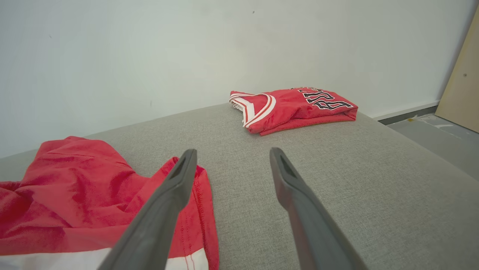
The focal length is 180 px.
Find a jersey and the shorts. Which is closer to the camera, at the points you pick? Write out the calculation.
Jersey: pixel (292, 109), depth ~ 31.2 cm
Shorts: pixel (74, 191), depth ~ 19.2 cm
Comparison: 19.2 < 31.2
Answer: shorts
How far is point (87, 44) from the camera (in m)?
0.495
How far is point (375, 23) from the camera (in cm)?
60.9
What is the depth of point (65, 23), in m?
0.463
